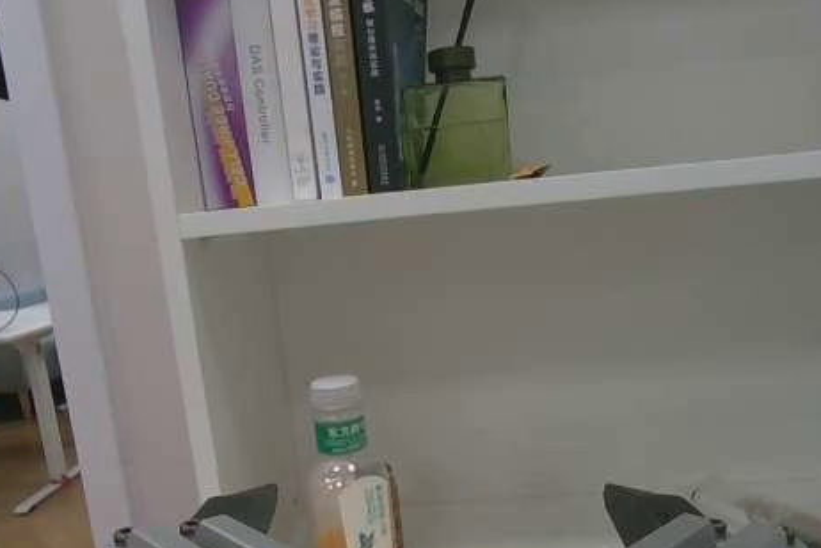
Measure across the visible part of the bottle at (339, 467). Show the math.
True size ≈ 6.0 cm
Endpoints: (312, 470), (384, 464)
Size in the image = √((384 − 312)² + (470 − 464)²) = 72 px
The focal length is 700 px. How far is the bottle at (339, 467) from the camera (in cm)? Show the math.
Distance from the camera = focal length × true size / size in the image = 700 × 6.0 / 72 = 58.3 cm
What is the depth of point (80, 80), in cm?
74.2
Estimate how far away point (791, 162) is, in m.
0.476
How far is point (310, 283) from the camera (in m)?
0.759
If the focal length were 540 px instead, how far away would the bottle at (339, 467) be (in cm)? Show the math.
Distance from the camera = focal length × true size / size in the image = 540 × 6.0 / 72 = 45.0 cm
